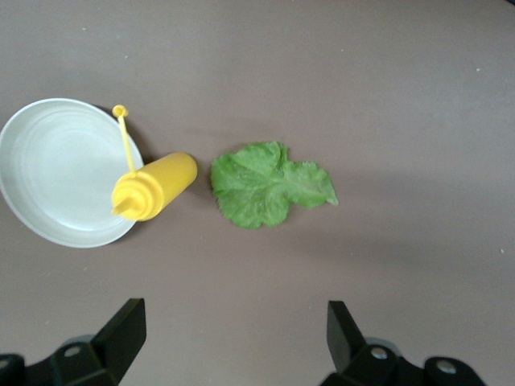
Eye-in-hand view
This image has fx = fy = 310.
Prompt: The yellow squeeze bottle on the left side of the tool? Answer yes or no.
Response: yes

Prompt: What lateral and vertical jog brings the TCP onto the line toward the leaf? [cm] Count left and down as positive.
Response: (-0.9, -4.4)

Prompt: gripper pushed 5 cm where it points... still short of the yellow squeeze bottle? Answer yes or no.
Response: yes

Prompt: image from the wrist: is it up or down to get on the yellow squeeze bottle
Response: up

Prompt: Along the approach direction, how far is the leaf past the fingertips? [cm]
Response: 25.1

